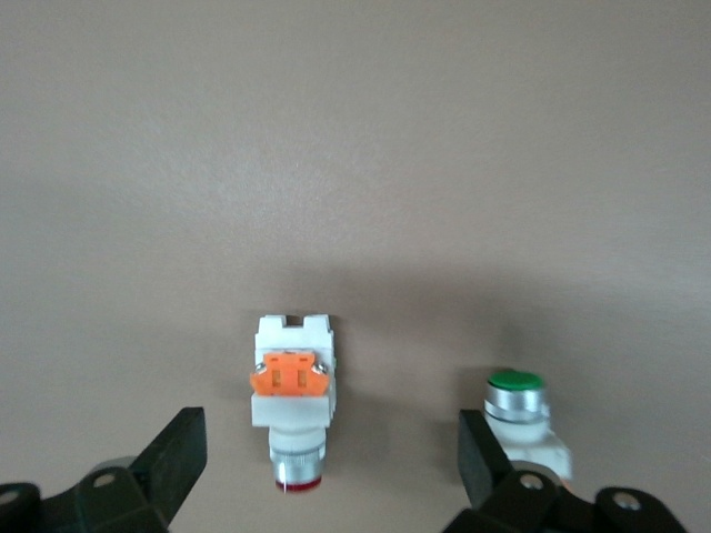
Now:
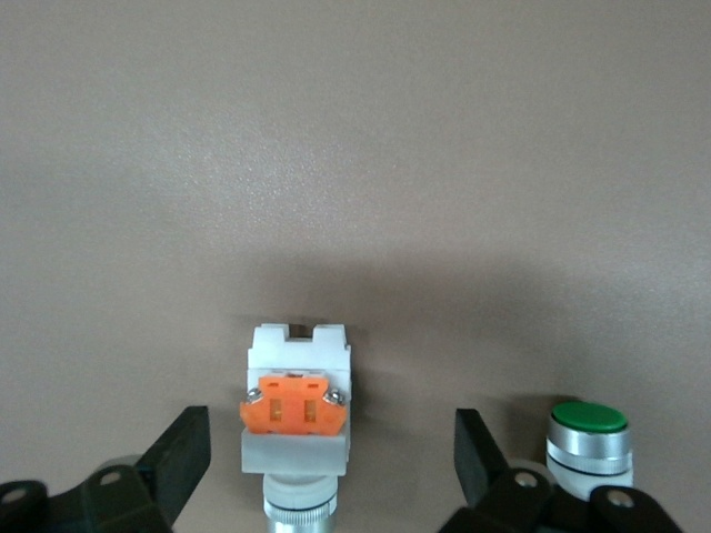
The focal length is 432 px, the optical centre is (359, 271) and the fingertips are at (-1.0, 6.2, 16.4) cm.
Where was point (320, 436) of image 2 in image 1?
[310, 397]
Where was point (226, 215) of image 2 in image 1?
[236, 233]
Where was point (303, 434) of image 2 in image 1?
[297, 396]
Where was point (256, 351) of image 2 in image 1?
[261, 335]
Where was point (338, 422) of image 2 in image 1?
[323, 386]
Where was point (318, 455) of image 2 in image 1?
[309, 412]
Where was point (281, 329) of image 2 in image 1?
[280, 319]
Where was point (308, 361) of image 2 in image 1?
[300, 342]
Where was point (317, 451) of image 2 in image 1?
[308, 408]
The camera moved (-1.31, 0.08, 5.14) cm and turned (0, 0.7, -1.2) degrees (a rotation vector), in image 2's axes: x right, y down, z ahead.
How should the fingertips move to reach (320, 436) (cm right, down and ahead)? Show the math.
Match in image 1: (310, 397)
Lens distortion: small
Corrected for the turn = (310, 397) rotated by (0, -0.7, 1.2) degrees = (302, 396)
Shift in y = 396 - 436 = -40 px
Pixels from centre = 396 - 271 = 125 px
Depth = (focal length * move down - pixels from centre * move ahead) / shift = (432 * 0.08 - 125 * 5.14) / (-40) = (34.56 - 642.5) / (-40) = -607.94 / (-40) = 15.2 cm
Right of the camera = (x - centre x) * depth / focal length = (320 - 359) * 15.2 / 432 = -1.4 cm
Down from the camera = (y - centre y) * depth / focal length = (436 - 271) * 15.2 / 432 = 5.8 cm
From the fingertips = (right, down, depth) - fingertips = (-1.4, 5.8, 15.2) - (-1.0, 6.2, 16.4) = (-0.4, -0.4, -1.2) cm
Between the fingers? yes
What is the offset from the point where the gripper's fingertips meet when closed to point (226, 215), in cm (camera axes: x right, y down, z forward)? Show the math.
Match in image 1: (236, 233)
Lens distortion: small
Corrected for the turn = (236, 233) rotated by (0, -0.7, 1.2) degrees = (231, 230)
Shift in y = 230 - 215 = 15 px
Pixels from centre = 230 - 271 = -41 px
Depth = (focal length * move down - pixels from centre * move ahead) / shift = (432 * 0.08 - (-41) * 5.14) / 15 = (34.56 - (-210.74)) / 15 = 245.3 / 15 = 16.4 cm
Right of the camera = (x - centre x) * depth / focal length = (226 - 359) * 16.4 / 432 = -5.0 cm
Down from the camera = (y - centre y) * depth / focal length = (215 - 271) * 16.4 / 432 = -2.1 cm
From the fingertips = (right, down, depth) - fingertips = (-5.0, -2.1, 16.4) - (-1.0, 6.2, 16.4) = (-4.0, -8.3, 0.0) cm
Between the fingers? no
